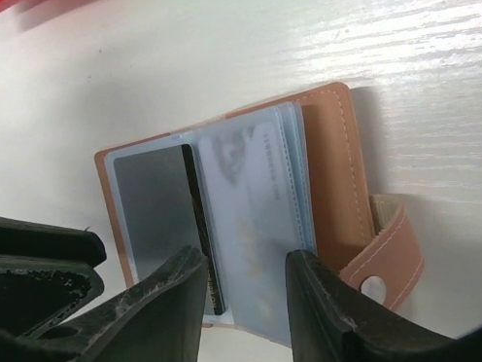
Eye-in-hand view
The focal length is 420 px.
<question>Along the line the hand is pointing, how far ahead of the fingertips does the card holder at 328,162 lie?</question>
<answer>0.033m more.</answer>
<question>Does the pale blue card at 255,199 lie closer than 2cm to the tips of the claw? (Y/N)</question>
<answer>N</answer>
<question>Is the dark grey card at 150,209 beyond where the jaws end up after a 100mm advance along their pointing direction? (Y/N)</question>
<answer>N</answer>
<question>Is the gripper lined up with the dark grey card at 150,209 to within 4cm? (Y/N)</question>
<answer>N</answer>
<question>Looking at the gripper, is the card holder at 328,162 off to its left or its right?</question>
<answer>Easy: right.</answer>
